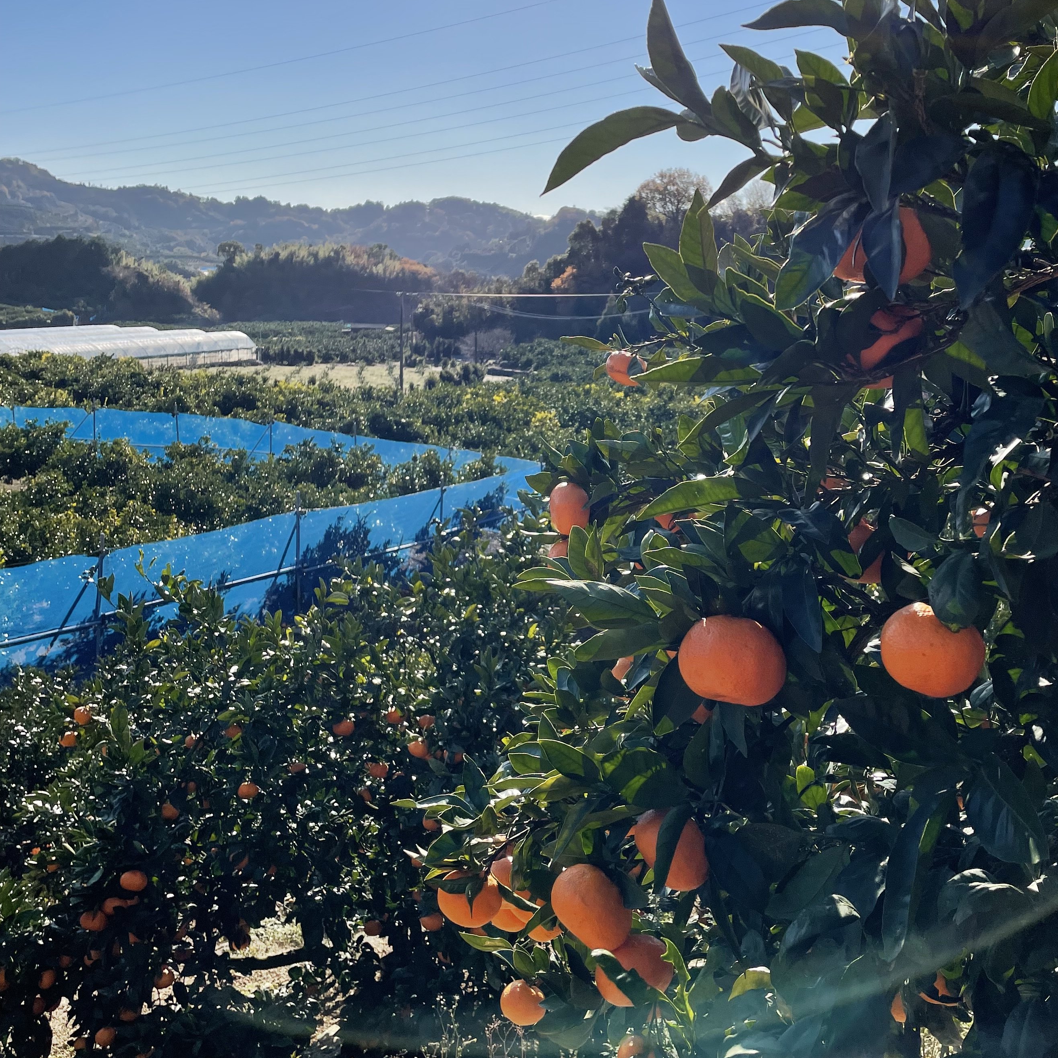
**Question:** What would a ruler say the orange fruit seen at (x=929, y=653) is, lengthwise, in cm?
**Answer:** 6.7

**Question:** For my lab report, what is the width of the ripe orange on tree seen at (x=733, y=661), in cm?
**Answer:** 7.2

**Question:** How far back from the lens is the ripe orange on tree seen at (x=733, y=661), in cm?
**Answer:** 75.7

**Question:** Quick one: depth of the orange fruit seen at (x=929, y=653), in cm?
**Answer:** 73.4

